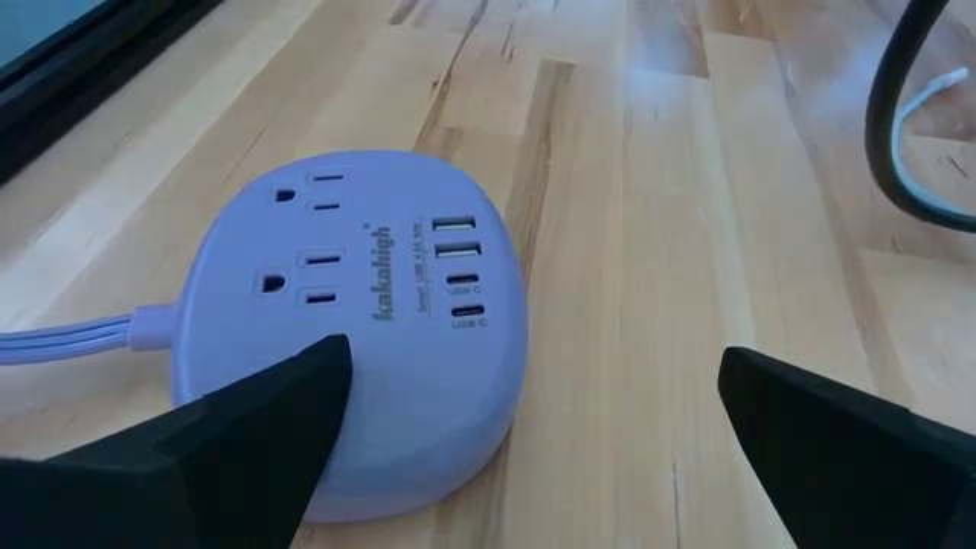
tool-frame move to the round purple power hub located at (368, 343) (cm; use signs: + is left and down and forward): [3.9, -0.2, 0.7]
